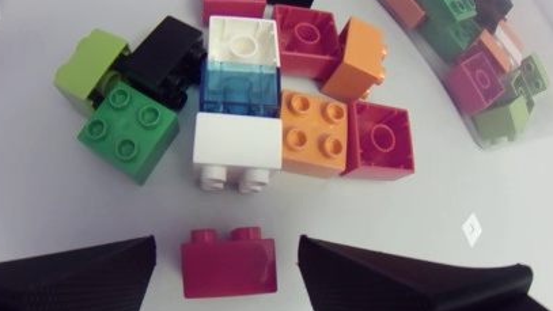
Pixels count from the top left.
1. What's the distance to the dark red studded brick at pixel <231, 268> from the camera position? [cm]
~9.7 centimeters
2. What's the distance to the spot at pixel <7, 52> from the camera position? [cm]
~12.6 centimeters
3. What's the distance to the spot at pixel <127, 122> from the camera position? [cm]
~11.4 centimeters
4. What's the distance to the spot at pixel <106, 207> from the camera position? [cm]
~12.0 centimeters
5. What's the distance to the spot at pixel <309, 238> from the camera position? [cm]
~10.8 centimeters
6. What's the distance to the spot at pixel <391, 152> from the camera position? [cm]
~14.1 centimeters
